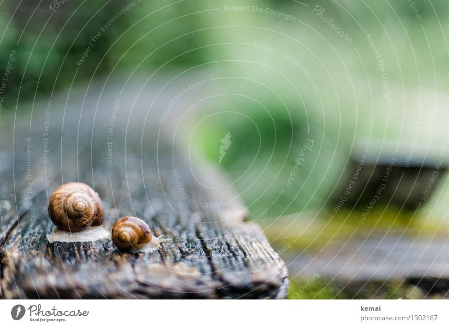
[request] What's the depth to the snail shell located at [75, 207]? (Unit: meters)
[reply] About 0.377 m.
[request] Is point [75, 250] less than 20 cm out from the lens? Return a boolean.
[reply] False
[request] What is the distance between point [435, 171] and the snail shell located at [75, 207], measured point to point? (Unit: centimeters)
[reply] About 28.8 cm.
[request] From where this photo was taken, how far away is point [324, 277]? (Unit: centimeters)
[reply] About 39.1 cm.
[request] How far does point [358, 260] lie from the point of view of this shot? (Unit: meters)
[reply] About 0.386 m.
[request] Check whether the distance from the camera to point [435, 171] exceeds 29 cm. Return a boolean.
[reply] True
